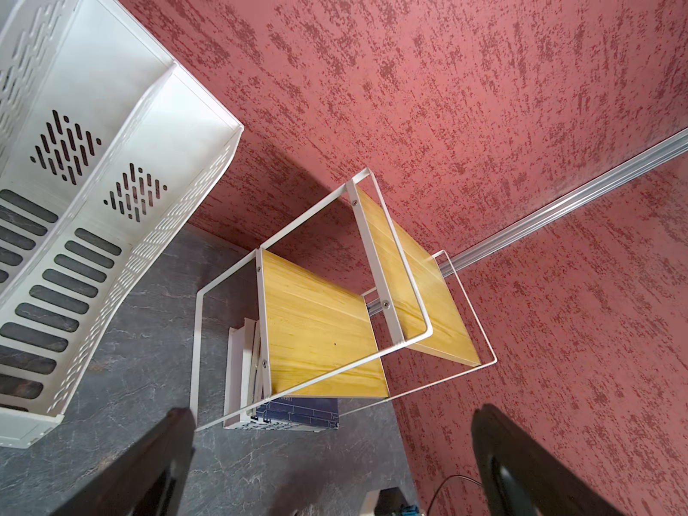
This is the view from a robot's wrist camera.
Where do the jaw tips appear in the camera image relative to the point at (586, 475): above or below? In the camera image, the jaw tips are above the point at (586, 475).
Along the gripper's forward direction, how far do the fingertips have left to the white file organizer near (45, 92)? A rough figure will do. I'd say 28 centimetres.
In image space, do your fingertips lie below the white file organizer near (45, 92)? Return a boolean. True.
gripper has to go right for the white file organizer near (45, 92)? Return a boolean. False
